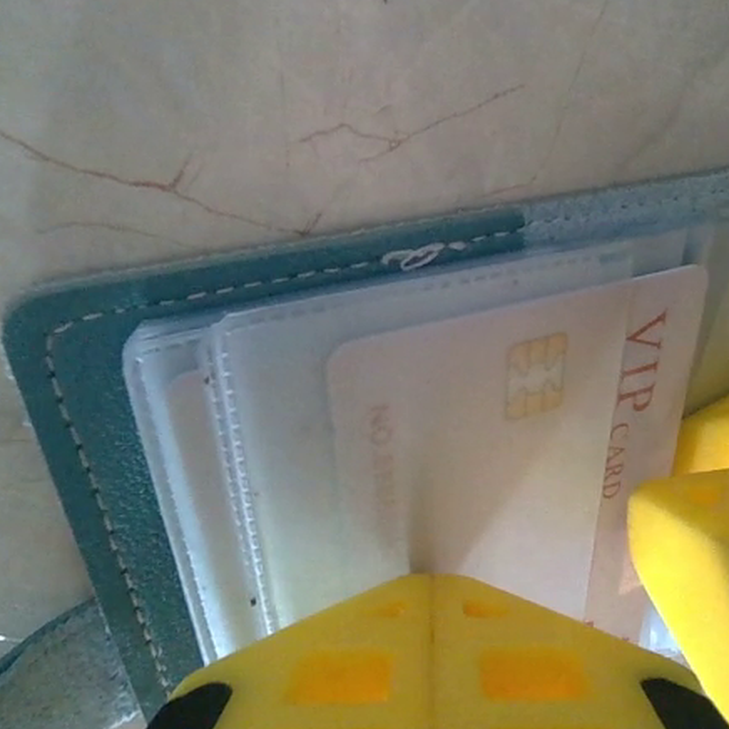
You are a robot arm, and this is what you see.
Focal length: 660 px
* **planar TCP move to the card at <520, 443>:** 0.012 metres right; 0.022 metres up
* **required lateral move for the holder at <86, 460>:** left
* **the card at <520, 443> depth:** 0.090 metres
